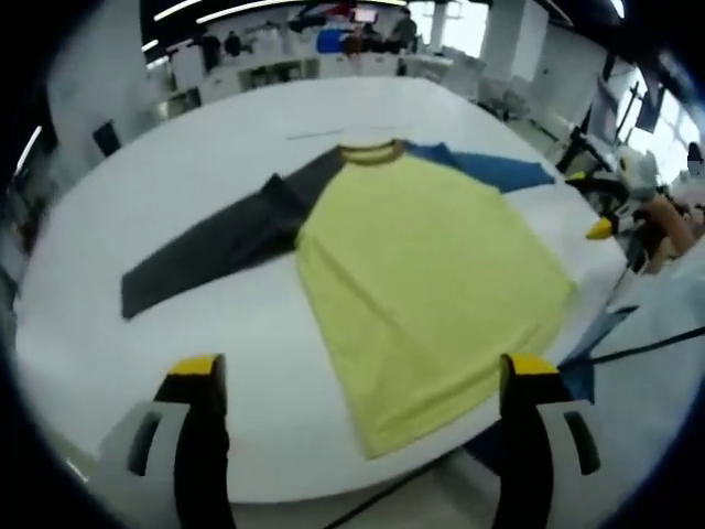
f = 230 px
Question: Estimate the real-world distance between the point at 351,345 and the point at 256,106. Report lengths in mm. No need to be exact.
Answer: 773

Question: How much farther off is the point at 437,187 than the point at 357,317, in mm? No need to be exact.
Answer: 126

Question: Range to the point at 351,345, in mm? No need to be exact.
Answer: 215

